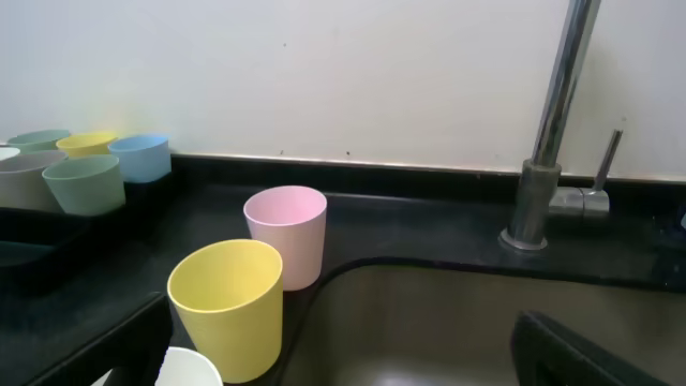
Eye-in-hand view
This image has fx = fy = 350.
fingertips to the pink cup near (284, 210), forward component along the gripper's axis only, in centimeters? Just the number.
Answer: 22.5
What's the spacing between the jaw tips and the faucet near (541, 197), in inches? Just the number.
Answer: 12.7
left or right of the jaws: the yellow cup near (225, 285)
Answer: left
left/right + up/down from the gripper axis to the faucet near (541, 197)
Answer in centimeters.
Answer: right: 19.7, down: 9.4
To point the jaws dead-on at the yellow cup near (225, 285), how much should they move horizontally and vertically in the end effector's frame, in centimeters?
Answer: left: 9.3, down: 11.8
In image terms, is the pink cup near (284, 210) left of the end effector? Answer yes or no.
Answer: yes
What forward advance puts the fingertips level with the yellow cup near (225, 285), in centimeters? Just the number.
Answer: 13.3
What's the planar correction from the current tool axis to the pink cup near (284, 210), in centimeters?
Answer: left: 6.0, down: 10.3
